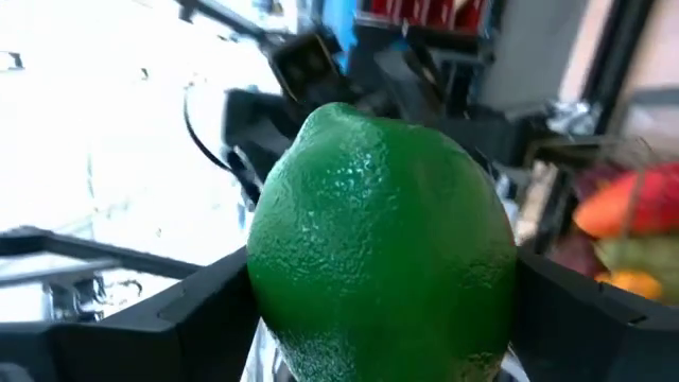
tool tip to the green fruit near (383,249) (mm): 42
